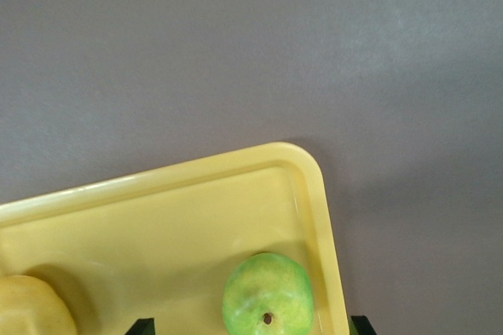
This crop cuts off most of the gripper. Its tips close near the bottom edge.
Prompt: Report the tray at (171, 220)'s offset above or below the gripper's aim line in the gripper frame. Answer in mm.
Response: up by 28 mm

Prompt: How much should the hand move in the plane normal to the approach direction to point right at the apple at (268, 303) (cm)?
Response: right by 0.6 cm; down by 2.7 cm

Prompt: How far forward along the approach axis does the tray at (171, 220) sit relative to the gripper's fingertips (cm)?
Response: 14.3 cm

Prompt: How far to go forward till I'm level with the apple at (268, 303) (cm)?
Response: 8.7 cm

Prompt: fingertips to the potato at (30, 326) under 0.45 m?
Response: yes

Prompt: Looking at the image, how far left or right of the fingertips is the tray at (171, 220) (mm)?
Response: left by 82 mm

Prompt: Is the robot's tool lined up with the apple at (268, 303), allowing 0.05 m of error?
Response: yes

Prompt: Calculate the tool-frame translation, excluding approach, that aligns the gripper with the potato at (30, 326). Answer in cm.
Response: left by 19.0 cm; down by 5.4 cm

